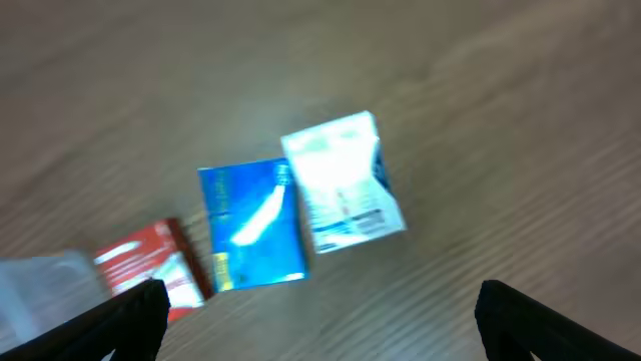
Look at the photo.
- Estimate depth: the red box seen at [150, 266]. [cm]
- Around 29.7 cm.
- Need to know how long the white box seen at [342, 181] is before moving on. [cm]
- Around 11.2 cm.
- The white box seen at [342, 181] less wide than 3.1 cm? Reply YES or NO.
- NO.
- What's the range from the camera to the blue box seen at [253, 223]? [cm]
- Around 29.8 cm.
